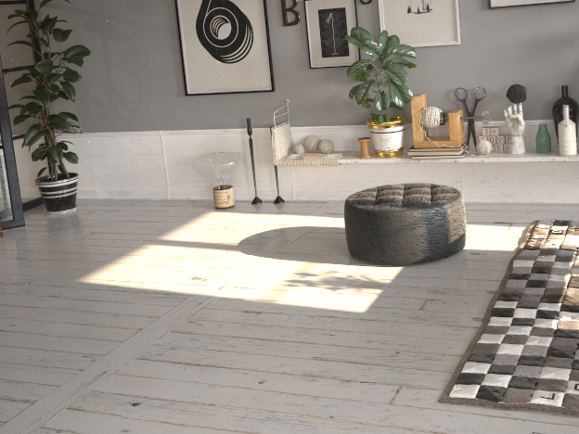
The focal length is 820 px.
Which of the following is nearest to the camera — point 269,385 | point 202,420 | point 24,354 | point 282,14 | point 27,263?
point 202,420

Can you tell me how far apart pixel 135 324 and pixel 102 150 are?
10.8ft

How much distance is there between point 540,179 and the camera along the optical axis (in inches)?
228

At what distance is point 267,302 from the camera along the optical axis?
14.5 feet

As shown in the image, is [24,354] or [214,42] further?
[214,42]

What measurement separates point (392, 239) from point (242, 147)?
233cm

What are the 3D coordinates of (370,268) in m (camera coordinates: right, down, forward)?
(0.47, 0.29, 4.78)

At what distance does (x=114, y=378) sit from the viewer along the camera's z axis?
145 inches

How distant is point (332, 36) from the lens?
20.0ft

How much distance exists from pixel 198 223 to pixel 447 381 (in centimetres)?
320

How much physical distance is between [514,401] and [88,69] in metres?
5.18

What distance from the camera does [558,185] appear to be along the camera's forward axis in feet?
18.8

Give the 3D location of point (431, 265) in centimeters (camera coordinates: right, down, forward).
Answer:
(81, 27, 472)

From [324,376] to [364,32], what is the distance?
2890mm

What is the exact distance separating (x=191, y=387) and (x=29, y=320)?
1407 millimetres

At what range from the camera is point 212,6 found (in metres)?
6.45

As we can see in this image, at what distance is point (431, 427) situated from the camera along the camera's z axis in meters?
3.01

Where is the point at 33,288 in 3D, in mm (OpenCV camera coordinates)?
(-1530, 423, 5041)

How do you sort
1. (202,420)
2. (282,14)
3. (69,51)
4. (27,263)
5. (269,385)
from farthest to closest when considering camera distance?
(69,51)
(282,14)
(27,263)
(269,385)
(202,420)

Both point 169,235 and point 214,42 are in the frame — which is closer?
point 169,235

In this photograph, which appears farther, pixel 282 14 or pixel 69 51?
pixel 69 51

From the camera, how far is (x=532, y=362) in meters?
3.37

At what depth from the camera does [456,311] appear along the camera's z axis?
404 centimetres
